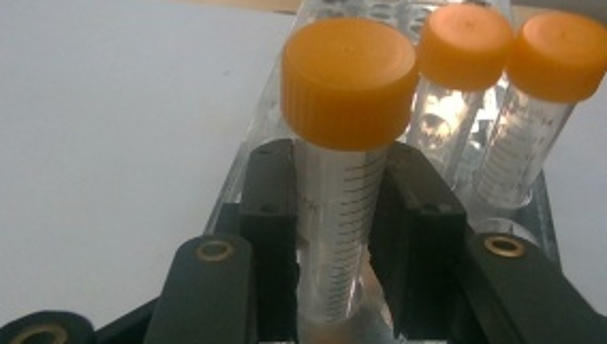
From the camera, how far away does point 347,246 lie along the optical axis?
0.089 m

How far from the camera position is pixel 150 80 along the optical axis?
30.6cm

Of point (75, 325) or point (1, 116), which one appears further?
point (1, 116)

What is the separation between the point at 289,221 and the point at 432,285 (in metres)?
0.027

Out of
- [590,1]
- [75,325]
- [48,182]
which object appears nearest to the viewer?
[75,325]

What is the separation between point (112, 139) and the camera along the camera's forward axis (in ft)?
0.873

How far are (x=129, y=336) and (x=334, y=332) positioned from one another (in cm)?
5.2

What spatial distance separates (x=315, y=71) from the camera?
6.2cm

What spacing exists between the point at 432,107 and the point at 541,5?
78.06 inches

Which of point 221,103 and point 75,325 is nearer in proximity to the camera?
point 75,325

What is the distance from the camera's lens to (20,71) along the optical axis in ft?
1.022

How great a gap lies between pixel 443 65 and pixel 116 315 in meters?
0.164

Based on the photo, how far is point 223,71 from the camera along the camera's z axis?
0.312 meters

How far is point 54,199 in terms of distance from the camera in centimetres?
23.6

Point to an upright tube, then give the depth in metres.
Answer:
(338,216), 0.083 metres

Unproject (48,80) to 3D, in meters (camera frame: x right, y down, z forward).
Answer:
(-0.169, -0.061, 0.306)

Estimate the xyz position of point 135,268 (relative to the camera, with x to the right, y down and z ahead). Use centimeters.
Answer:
(-7.6, 4.4, 20.8)

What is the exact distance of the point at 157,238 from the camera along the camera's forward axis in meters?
0.220
